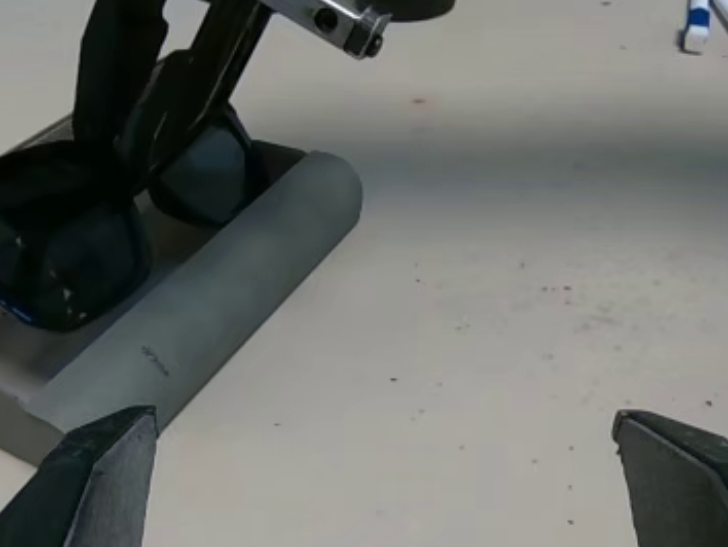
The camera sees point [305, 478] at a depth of 21 cm.
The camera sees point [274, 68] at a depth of 43 cm.
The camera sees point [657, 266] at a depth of 28 cm.
